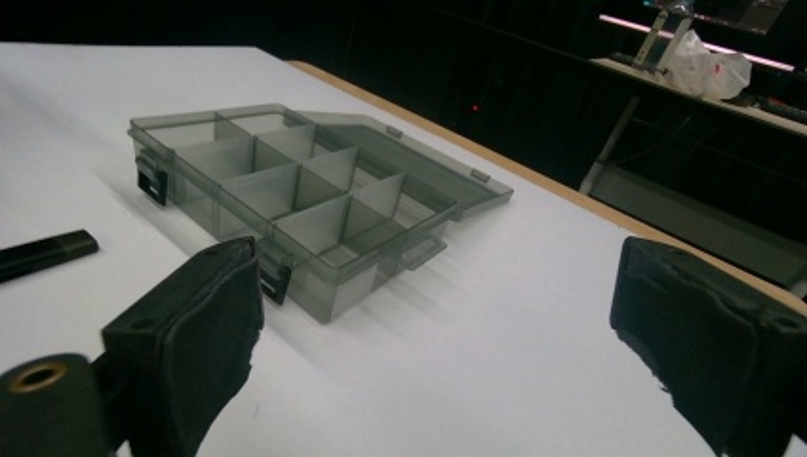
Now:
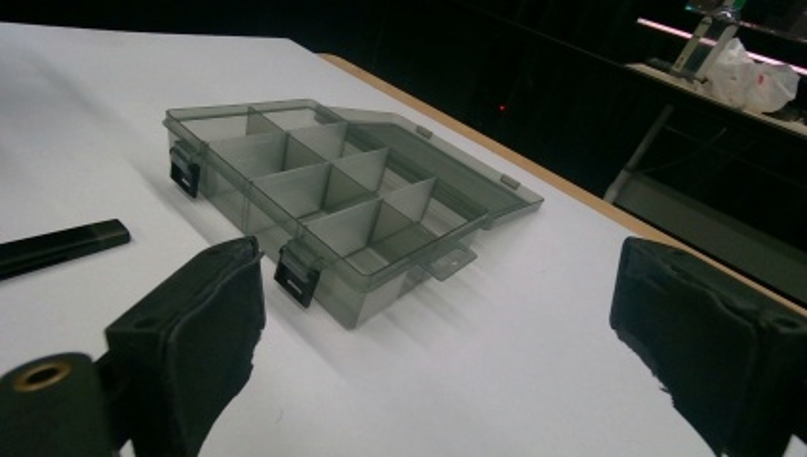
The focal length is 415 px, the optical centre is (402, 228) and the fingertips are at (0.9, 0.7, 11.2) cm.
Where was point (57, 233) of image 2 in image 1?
[22, 246]
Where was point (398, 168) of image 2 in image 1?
[368, 166]
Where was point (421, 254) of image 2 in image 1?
[391, 246]
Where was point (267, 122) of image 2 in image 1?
[234, 128]
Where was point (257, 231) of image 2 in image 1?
[229, 233]
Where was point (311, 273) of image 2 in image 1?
[282, 270]
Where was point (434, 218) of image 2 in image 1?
[405, 212]
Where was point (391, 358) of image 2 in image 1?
[367, 350]
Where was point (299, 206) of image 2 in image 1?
[270, 207]
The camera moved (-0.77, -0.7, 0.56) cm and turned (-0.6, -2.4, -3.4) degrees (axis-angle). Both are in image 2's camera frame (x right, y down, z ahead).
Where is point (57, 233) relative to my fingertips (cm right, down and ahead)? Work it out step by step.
Match in image 1: (22, 246)
Lens distortion: small
With the camera's turn undone = (22, 246) rotated by (0.6, 2.4, 3.4) degrees = (53, 220)
Disparity in y = 220 - 233 = -13 px
Pixels from centre = 220 - 228 = -8 px
Depth = (focal length * move down - pixels from centre * move ahead) / disparity = (415 * (-0.7) - (-8) * 0.56) / (-13) = (-290.5 - (-4.48)) / (-13) = -286.02 / (-13) = 22.0 cm
Right of the camera ~ -18.5 cm
Down from the camera ~ 0.3 cm
From the fingertips = (right, down, depth) - fingertips = (-18.5, 0.3, 22.0) - (0.9, 0.7, 11.2) = (-19.4, -0.4, 10.8) cm
Is that point where the fingertips would close? no
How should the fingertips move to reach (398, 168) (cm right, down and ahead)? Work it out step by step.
Match in image 1: (368, 166)
Lens distortion: small
With the camera's turn undone = (368, 166) rotated by (0.6, 2.4, 3.4) degrees = (389, 160)
Disparity in x = 389 - 398 = -9 px, too small to triangulate
Depth ~ 33.0 cm
Right of the camera = (x - centre x) * depth / focal length = (398 - 402) * 33.0 / 415 = -0.3 cm
Down from the camera = (y - centre y) * depth / focal length = (168 - 228) * 33.0 / 415 = -4.8 cm
From the fingertips = (right, down, depth) - fingertips = (-0.3, -4.8, 33.0) - (0.9, 0.7, 11.2) = (-1.2, -5.5, 21.8) cm
Is that point where the fingertips would close? no
